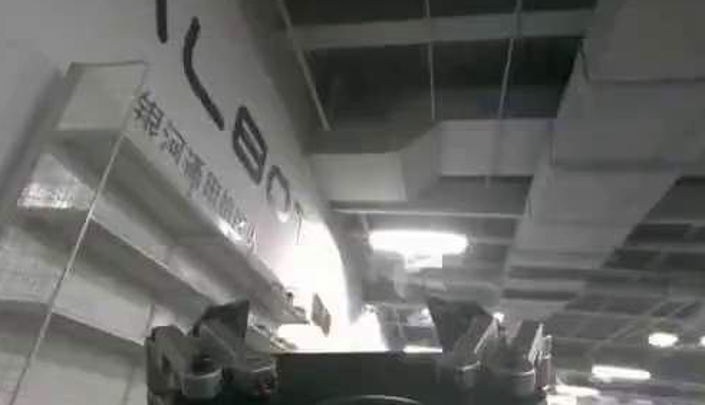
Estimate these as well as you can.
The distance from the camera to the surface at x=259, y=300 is 12.1 feet.
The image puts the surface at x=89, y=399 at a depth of 6.5 feet.
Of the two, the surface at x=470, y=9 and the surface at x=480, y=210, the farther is the surface at x=480, y=210.
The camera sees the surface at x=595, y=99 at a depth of 11.4 feet.
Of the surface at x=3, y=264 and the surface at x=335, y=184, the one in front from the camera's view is the surface at x=3, y=264.
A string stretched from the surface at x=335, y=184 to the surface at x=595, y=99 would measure 8.8 feet.
